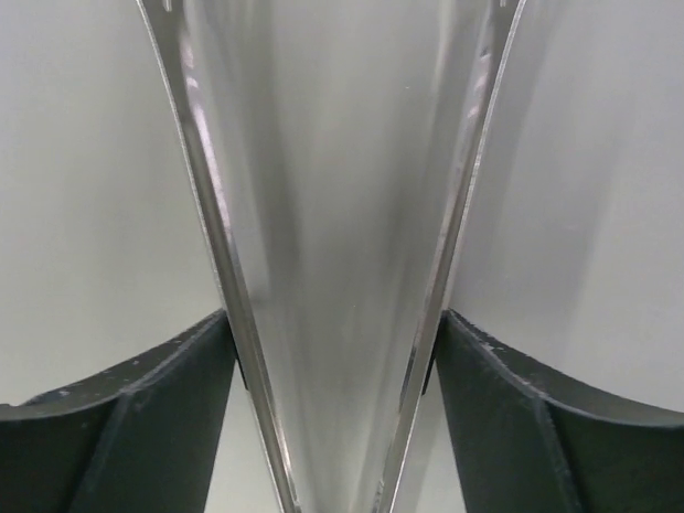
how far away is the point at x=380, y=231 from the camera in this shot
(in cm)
14.6 centimeters
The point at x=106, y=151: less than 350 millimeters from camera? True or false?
true
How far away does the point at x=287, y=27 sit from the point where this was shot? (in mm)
137 millimeters
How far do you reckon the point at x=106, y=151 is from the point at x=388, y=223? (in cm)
10.1 centimeters
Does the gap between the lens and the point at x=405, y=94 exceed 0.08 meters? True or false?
true
